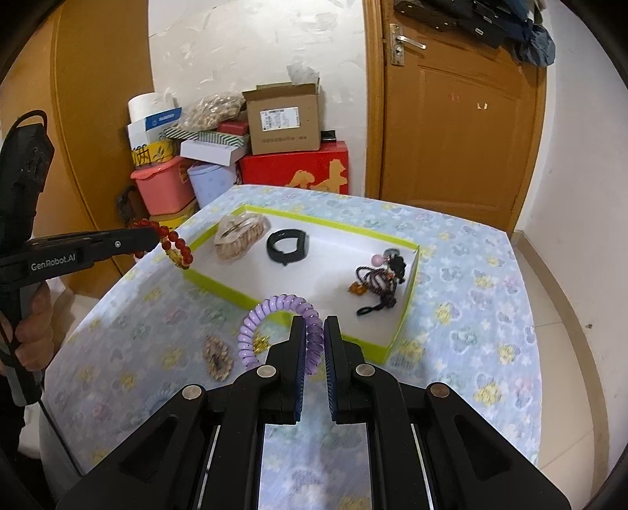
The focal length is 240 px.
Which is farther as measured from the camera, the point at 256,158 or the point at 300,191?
the point at 256,158

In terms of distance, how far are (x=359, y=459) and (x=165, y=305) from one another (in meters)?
0.275

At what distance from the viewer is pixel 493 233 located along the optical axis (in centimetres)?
34.0

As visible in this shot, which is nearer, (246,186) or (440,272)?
(440,272)

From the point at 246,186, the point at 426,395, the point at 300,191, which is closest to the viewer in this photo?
the point at 426,395

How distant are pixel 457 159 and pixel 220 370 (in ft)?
3.639

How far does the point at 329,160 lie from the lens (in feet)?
2.633

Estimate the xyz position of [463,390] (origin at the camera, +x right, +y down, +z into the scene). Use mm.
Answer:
(138, 117, 167)

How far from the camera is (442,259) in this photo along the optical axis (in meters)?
0.300

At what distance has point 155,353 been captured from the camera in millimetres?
212

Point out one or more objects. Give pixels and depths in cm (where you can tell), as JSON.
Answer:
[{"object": "purple coil tie", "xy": [275, 314]}, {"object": "worktop", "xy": [471, 314], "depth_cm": 22.9}, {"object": "scrunchie", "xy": [218, 357], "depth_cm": 21.1}, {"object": "tray", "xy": [220, 281]}]

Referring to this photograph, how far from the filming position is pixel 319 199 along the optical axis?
44.2 cm

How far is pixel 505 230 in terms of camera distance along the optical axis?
1.048 meters

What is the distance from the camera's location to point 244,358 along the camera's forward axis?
4.92 inches

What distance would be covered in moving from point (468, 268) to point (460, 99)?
0.853m

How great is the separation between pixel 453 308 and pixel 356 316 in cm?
11.5

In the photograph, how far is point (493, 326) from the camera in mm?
212

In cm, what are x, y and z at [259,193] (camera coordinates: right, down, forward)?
(-11.3, -14.7, 48.6)
